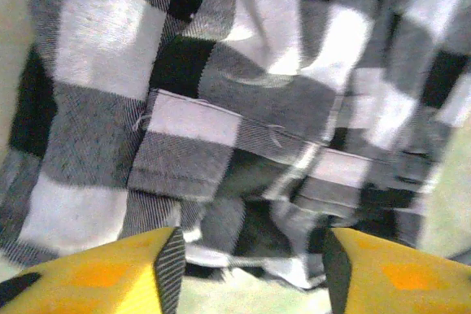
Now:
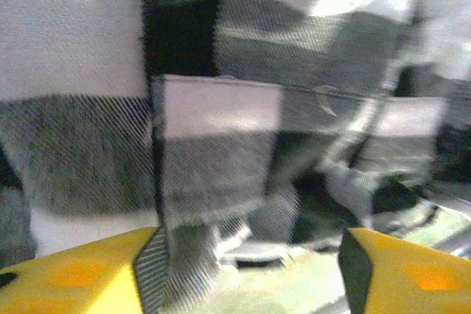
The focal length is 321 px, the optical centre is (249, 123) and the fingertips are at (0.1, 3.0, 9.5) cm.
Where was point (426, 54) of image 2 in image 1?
[357, 121]
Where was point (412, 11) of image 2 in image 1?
[347, 86]
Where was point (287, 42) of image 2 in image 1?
[252, 88]
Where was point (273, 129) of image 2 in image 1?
[231, 146]
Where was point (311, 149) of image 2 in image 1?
[260, 170]
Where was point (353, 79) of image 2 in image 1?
[298, 125]
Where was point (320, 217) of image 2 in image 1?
[261, 235]
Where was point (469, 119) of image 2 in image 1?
[389, 181]
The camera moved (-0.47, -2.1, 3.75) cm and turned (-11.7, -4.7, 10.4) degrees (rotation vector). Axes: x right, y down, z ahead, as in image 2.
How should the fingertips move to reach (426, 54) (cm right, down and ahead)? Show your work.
Same point in image 1: (357, 121)
Lens distortion: small
Without the rotation = (357, 121) rotated by (11.7, 4.7, -10.4) degrees = (382, 30)
Shift in x = 382 - 426 = -44 px
Pixels from centre = 382 - 249 = 133 px
Depth = (focal length * move right - pixels from centre * move ahead) / shift = (321 * (-0.47) - 133 * 3.75) / (-44) = (-150.87 - 498.75) / (-44) = -649.62 / (-44) = 14.8 cm
Right of the camera = (x - centre x) * depth / focal length = (426 - 249) * 14.8 / 321 = 8.2 cm
Down from the camera = (y - centre y) * depth / focal length = (54 - 123) * 14.8 / 321 = -3.2 cm
From the fingertips = (right, down, depth) - fingertips = (8.2, -3.2, 14.8) - (0.1, 3.0, 9.5) = (8.1, -6.2, 5.3) cm
If I closed now, would that point be between the fingertips? no
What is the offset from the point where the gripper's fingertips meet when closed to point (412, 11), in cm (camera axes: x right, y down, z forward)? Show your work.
Same point in image 1: (347, 86)
Lens distortion: small
Without the rotation = (347, 86) rotated by (11.7, 4.7, -10.4) degrees = (367, -6)
Shift in x = 367 - 412 = -45 px
Pixels from centre = 367 - 249 = 118 px
Depth = (focal length * move right - pixels from centre * move ahead) / shift = (321 * (-0.47) - 118 * 3.75) / (-45) = (-150.87 - 442.5) / (-45) = -593.37 / (-45) = 13.2 cm
Right of the camera = (x - centre x) * depth / focal length = (412 - 249) * 13.2 / 321 = 6.7 cm
Down from the camera = (y - centre y) * depth / focal length = (11 - 123) * 13.2 / 321 = -4.6 cm
From the fingertips = (right, down, depth) - fingertips = (6.7, -4.6, 13.2) - (0.1, 3.0, 9.5) = (6.6, -7.6, 3.7) cm
If I closed now, would that point be between the fingertips? no
